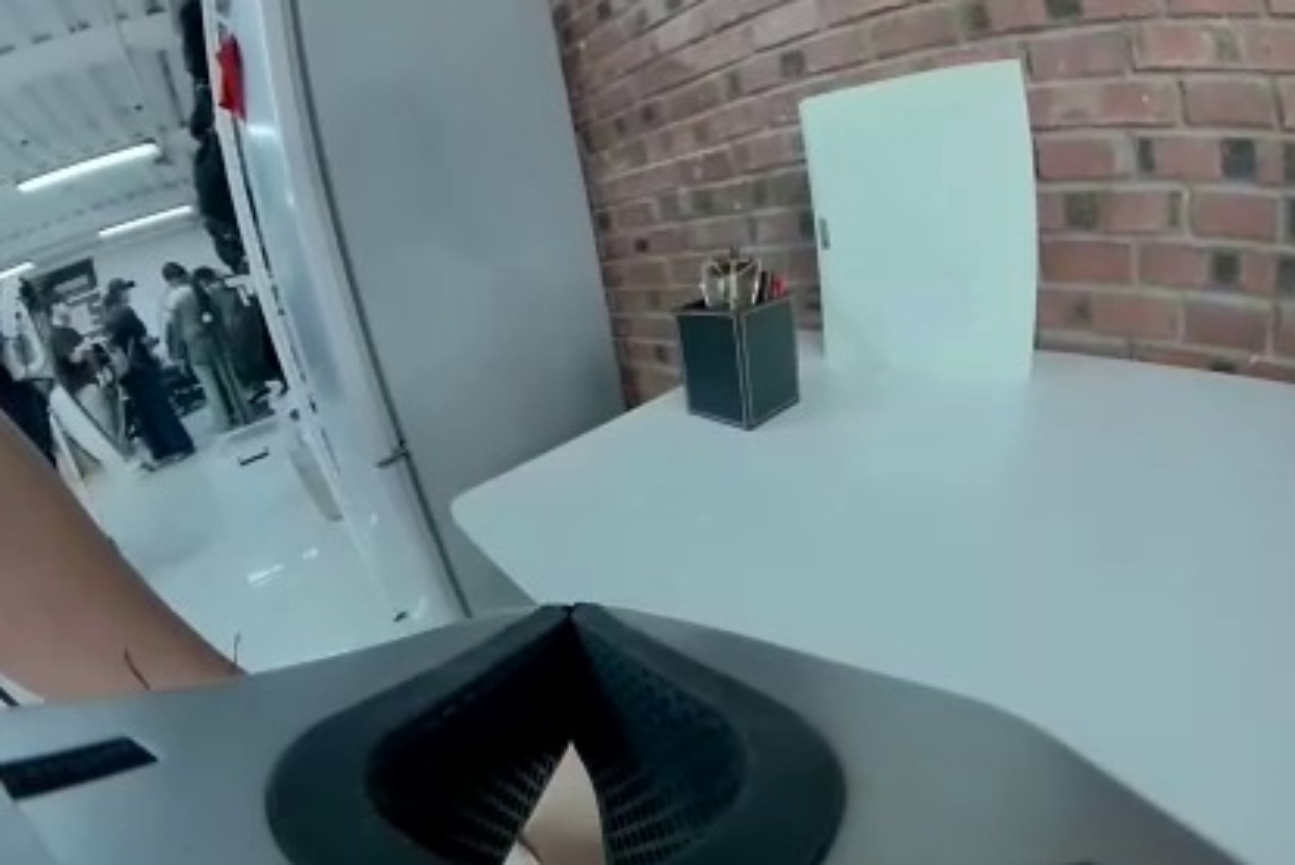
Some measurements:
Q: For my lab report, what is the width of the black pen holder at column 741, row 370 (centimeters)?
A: 11.5 cm
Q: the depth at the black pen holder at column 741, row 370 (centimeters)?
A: 42.9 cm
